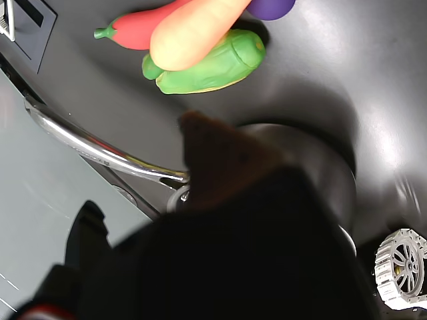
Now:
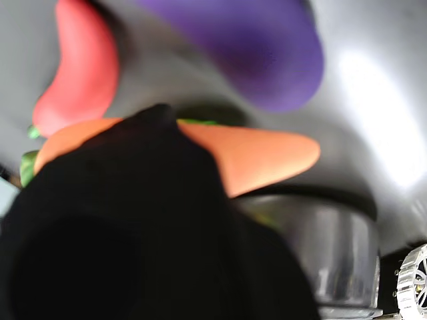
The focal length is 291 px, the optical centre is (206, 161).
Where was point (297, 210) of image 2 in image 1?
[285, 131]
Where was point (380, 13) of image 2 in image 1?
out of view
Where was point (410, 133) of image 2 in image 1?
[370, 72]
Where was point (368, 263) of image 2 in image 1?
[343, 190]
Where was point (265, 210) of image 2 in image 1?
[260, 129]
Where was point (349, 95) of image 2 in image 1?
[319, 34]
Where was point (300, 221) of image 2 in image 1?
[285, 137]
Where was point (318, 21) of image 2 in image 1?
out of view
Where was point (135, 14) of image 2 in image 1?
out of view
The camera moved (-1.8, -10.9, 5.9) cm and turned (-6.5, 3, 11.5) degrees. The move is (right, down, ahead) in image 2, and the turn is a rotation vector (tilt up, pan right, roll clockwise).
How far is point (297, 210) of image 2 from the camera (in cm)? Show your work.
Match in image 1: (285, 131)
Lens distortion: too large to triangulate
Depth ≈ 20.6 cm
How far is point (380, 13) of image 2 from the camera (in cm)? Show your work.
Match in image 1: out of view, so can't triangulate
Depth ≈ 8.9 cm
